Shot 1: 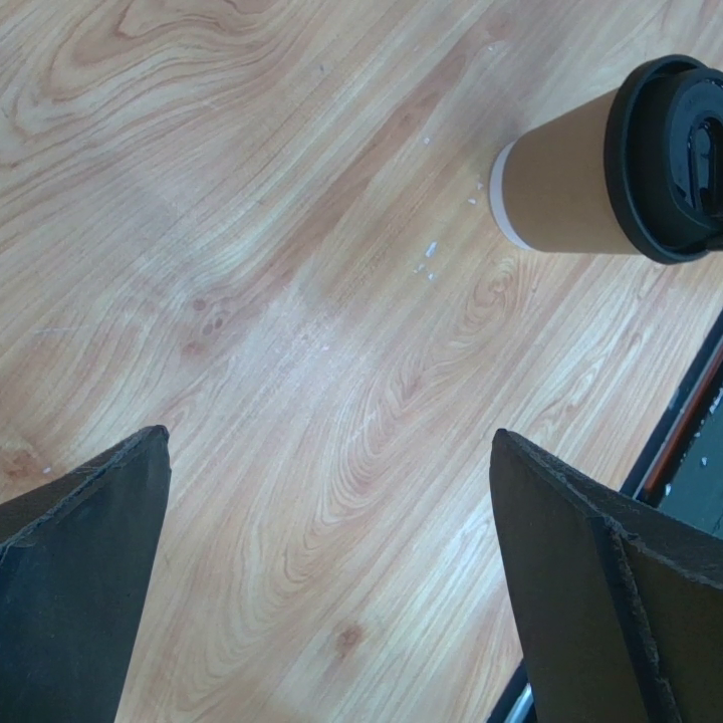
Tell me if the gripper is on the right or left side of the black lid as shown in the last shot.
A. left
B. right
A.

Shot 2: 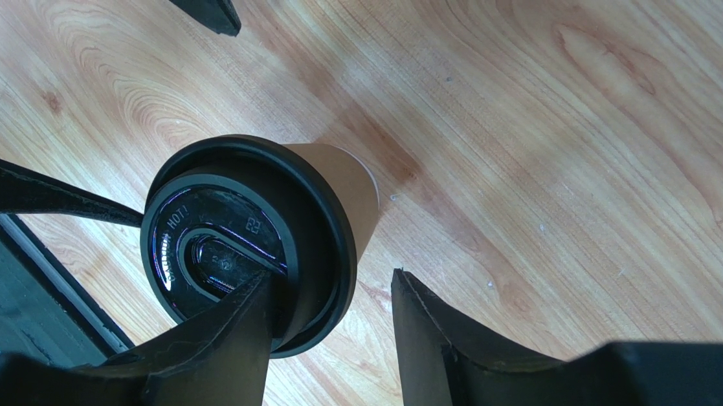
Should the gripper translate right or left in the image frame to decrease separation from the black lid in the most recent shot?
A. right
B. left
B.

